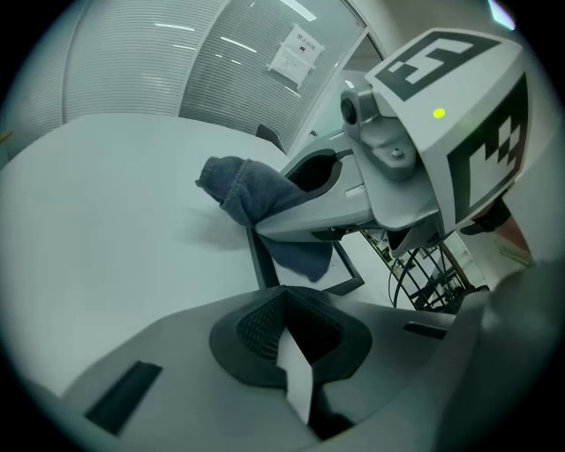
shallower of the surface at (x=357, y=259) and the cloth: the cloth
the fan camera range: not in view
